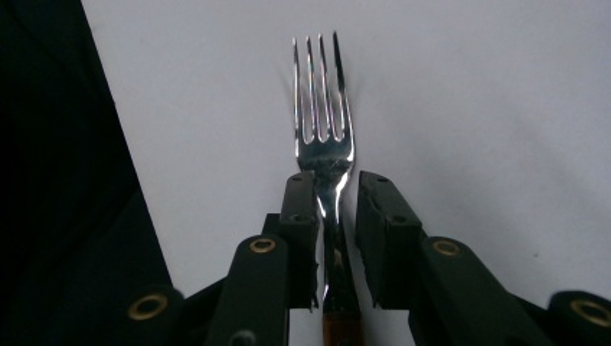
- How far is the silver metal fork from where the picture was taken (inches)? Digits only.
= 5.0
